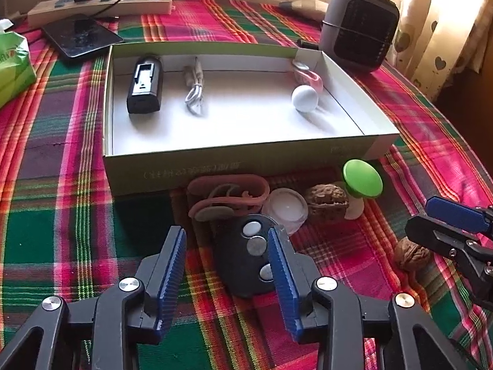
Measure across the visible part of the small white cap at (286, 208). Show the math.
True size: about 2.7 cm
Opposite edges: (269, 194), (304, 222)
Size in pixels = sqrt((304 - 269)^2 + (222 - 194)^2) = 45 px
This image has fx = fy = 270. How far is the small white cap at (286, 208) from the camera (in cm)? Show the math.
Distance from the camera = focal length * true size / size in pixels = 270 * 2.7 / 45 = 16.2 cm
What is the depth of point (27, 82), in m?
0.203
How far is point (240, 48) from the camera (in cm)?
25.9
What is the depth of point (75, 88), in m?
0.220
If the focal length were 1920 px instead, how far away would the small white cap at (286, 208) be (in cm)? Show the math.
Distance from the camera = focal length * true size / size in pixels = 1920 * 2.7 / 45 = 115.2 cm
